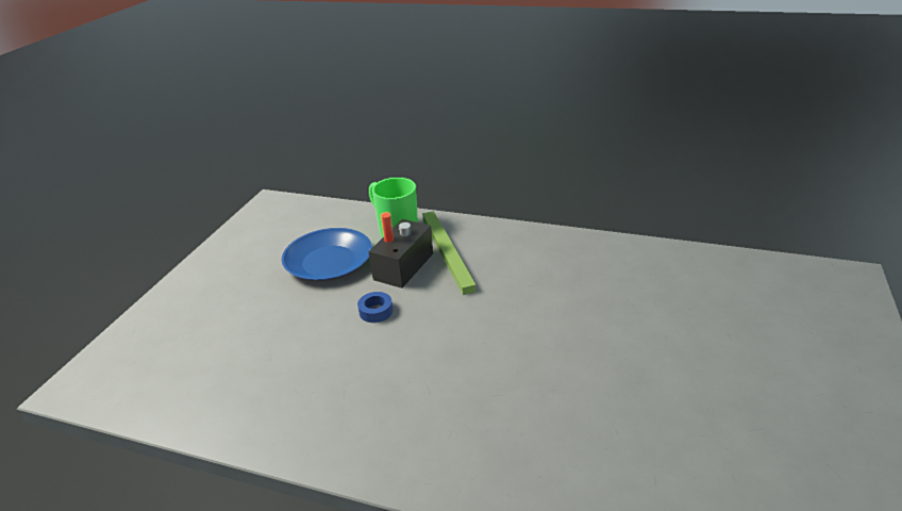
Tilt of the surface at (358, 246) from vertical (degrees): 60 deg
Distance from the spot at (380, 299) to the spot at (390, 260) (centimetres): 7cm
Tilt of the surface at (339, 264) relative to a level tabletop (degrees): 1 deg
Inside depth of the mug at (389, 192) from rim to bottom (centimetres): 9cm
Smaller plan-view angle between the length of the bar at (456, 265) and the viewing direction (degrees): 15 deg
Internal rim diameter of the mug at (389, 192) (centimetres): 7cm
